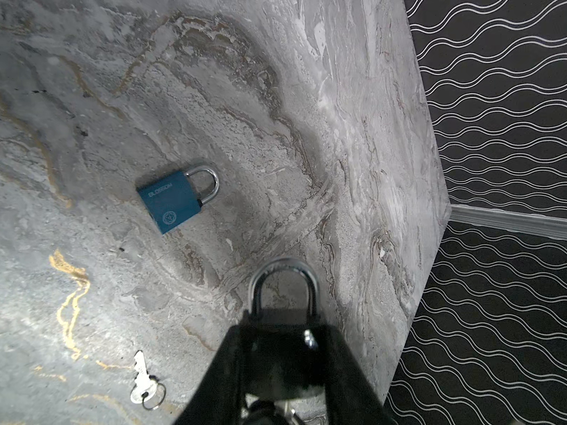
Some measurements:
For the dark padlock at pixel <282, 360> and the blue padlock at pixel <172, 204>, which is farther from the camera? the blue padlock
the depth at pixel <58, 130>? 0.147 m
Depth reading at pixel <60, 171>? 0.151 m
